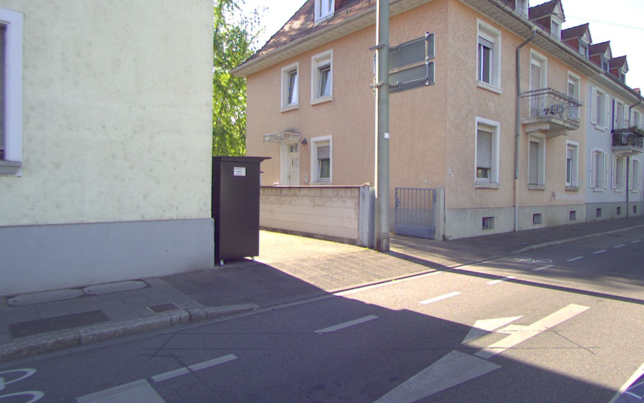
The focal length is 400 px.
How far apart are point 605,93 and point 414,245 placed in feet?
62.8

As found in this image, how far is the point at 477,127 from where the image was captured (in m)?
13.2

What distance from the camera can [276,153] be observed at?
1887 centimetres

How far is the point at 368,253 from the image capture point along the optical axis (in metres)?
9.14

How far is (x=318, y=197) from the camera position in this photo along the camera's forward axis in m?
11.3

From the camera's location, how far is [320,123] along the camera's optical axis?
16431 millimetres

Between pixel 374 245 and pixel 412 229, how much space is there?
3.08 m

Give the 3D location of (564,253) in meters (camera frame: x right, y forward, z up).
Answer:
(6.20, 10.49, -1.28)

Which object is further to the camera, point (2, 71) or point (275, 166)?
point (275, 166)

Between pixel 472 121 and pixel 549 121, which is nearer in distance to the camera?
pixel 472 121

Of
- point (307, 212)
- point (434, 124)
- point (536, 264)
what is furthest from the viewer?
point (434, 124)

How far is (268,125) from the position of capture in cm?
1930

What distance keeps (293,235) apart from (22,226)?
7.10m

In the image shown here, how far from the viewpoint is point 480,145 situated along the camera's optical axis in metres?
13.8

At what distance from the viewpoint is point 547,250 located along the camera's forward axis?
1110 centimetres

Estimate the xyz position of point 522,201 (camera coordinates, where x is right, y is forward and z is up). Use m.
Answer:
(7.67, 15.67, 0.01)

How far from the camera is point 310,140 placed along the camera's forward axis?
1695cm

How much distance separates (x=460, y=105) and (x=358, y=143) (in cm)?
382

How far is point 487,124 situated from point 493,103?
0.72 meters

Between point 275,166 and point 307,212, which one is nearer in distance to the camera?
point 307,212

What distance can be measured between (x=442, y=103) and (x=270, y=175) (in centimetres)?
941

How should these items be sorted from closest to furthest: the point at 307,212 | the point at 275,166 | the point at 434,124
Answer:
the point at 307,212 → the point at 434,124 → the point at 275,166

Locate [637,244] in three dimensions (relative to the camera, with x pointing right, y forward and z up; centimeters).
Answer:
(965, 1261, -125)
